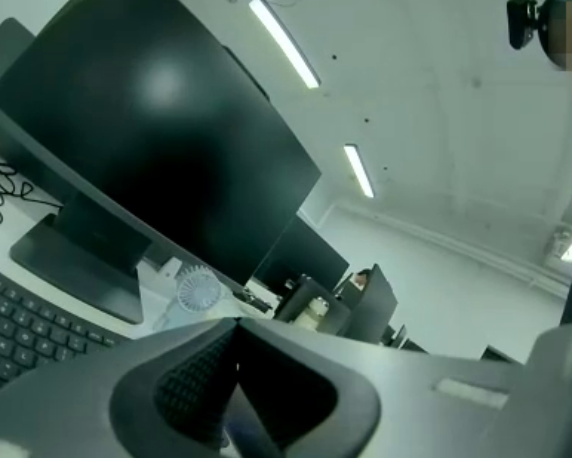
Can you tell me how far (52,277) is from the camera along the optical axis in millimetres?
181

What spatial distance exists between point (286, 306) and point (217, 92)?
31.72 inches

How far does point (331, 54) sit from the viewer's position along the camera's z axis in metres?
2.409

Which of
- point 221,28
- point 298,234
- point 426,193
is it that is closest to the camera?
point 298,234

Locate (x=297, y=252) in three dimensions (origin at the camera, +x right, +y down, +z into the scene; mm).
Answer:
(56, 117, 1122)

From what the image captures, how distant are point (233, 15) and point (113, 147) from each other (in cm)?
354.0

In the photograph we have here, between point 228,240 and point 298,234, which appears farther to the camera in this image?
point 298,234

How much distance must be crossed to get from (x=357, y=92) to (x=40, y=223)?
344.7 cm

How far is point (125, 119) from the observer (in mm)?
225

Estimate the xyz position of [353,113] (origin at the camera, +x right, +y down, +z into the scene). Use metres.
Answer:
(1.067, -1.694, 3.134)

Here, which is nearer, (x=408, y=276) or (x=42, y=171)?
(x=42, y=171)

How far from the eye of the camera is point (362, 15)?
1801 millimetres

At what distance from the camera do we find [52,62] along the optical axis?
0.449 feet

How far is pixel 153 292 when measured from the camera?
1.295 ft

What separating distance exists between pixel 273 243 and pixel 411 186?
413.1 centimetres

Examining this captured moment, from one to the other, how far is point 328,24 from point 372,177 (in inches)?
108.40

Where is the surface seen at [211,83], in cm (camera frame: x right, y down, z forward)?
(-10.7, -22.4, 28.8)

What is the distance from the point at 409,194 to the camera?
4.051 m

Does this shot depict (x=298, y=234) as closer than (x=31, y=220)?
No

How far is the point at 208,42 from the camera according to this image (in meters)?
0.262

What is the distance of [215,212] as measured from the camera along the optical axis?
356 mm

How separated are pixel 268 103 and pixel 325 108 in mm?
3439

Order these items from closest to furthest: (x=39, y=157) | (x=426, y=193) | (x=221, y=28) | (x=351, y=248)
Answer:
(x=39, y=157), (x=221, y=28), (x=426, y=193), (x=351, y=248)
